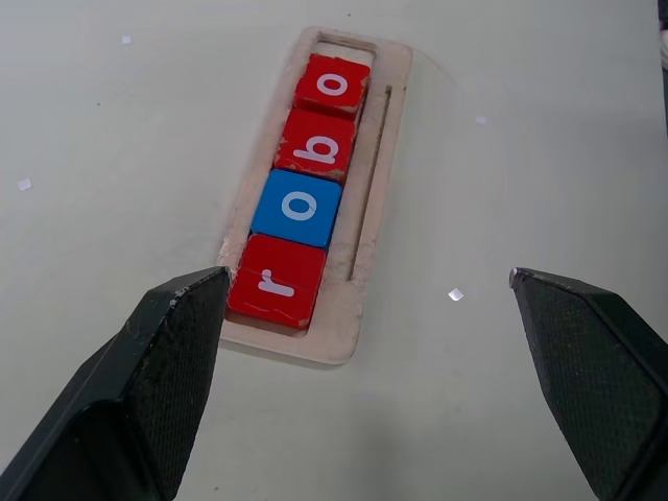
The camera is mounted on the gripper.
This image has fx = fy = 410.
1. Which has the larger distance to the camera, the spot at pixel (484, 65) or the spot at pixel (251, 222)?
The spot at pixel (484, 65).
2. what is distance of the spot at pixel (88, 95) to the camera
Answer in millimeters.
194 millimetres.
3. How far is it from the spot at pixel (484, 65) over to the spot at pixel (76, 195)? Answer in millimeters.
210 millimetres.
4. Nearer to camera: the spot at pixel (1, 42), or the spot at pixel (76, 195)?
The spot at pixel (76, 195).
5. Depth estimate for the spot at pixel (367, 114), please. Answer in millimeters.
197 millimetres.
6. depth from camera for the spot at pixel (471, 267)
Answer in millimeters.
169 millimetres.
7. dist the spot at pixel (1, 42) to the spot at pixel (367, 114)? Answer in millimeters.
187 millimetres.
